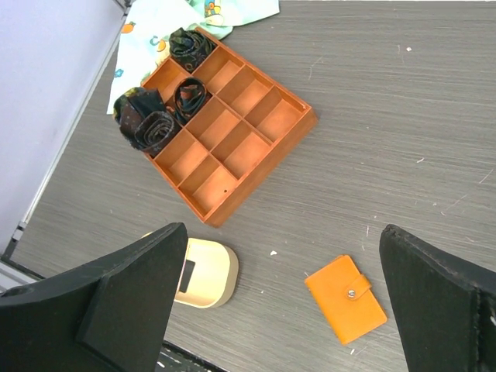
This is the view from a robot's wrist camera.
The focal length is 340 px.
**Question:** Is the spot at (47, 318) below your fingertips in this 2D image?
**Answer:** Yes

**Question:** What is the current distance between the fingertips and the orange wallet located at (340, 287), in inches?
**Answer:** Around 14.1 in

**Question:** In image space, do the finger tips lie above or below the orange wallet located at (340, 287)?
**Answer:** Above

